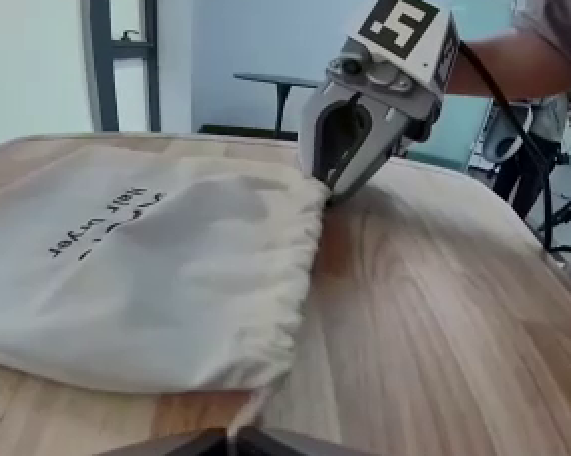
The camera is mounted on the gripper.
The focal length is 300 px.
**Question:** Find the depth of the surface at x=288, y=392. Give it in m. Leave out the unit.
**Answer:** 0.127

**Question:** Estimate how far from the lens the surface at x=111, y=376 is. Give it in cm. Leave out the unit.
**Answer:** 10.8

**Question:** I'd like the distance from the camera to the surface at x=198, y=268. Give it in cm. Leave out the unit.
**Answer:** 16.8

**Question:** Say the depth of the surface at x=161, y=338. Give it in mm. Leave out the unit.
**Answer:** 122

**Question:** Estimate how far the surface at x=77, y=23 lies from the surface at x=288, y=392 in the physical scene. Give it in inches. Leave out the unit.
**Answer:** 63.9

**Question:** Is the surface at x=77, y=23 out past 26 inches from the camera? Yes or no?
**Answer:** yes

